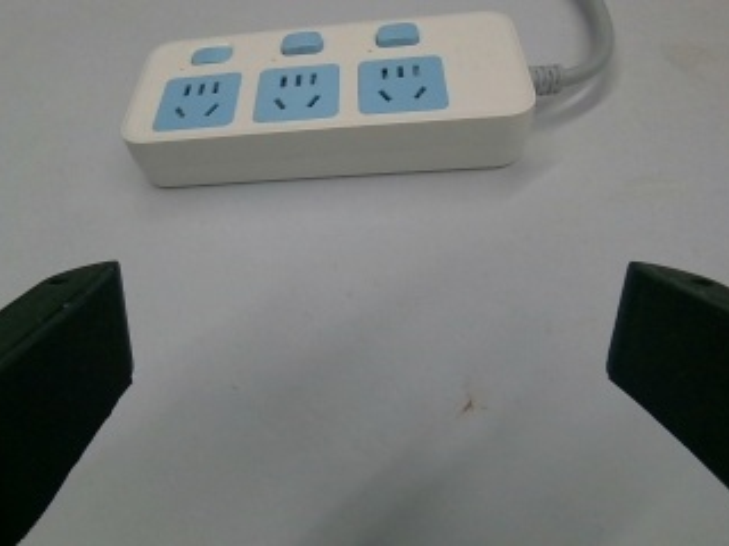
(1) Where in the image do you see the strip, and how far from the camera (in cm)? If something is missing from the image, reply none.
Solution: (329, 96), 19.6 centimeters
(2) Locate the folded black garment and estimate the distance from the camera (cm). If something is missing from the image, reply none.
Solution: none
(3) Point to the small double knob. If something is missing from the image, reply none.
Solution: none
